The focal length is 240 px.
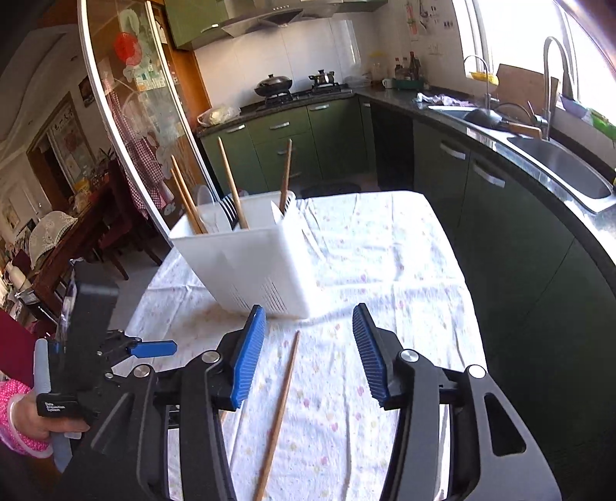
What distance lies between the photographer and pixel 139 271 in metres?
1.774

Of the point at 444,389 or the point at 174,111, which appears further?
the point at 174,111

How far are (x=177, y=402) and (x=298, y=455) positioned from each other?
0.199 metres

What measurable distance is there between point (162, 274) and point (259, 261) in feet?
1.164

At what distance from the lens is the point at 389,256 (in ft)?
1.166

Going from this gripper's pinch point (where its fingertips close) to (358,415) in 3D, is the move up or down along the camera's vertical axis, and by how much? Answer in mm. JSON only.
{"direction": "down", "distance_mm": 132}

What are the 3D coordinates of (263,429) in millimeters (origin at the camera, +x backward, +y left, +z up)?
(-210, 48, -195)

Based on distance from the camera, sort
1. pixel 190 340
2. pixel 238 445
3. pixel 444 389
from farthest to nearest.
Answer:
pixel 190 340 → pixel 238 445 → pixel 444 389

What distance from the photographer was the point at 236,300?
0.300m

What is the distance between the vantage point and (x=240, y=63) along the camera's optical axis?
5.302 ft

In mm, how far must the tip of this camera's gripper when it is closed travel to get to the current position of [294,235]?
116

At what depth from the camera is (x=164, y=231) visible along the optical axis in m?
1.119

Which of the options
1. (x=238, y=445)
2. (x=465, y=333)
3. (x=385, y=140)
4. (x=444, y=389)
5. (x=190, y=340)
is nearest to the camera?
(x=444, y=389)

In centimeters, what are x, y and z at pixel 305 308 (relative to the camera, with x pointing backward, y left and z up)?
(-28.8, 0.0, -6.6)

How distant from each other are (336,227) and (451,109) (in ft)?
2.810

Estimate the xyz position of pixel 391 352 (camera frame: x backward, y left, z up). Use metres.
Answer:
(-0.082, -0.033, -0.038)

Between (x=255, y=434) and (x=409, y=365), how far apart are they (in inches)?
9.09

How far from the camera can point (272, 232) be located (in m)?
0.204

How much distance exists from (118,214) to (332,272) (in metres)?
2.257

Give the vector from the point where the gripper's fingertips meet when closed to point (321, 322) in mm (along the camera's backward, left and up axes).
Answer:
(-172, -19, -52)

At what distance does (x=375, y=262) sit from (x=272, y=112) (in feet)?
5.361

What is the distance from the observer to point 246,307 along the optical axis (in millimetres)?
307

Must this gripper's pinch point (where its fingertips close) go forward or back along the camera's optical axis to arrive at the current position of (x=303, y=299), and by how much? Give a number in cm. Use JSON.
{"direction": "forward", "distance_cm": 14.7}

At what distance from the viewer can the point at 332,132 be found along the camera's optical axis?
167.3 cm

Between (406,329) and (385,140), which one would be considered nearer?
(406,329)

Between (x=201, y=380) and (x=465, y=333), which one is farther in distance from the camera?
(x=465, y=333)

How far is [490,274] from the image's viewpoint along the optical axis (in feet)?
1.806
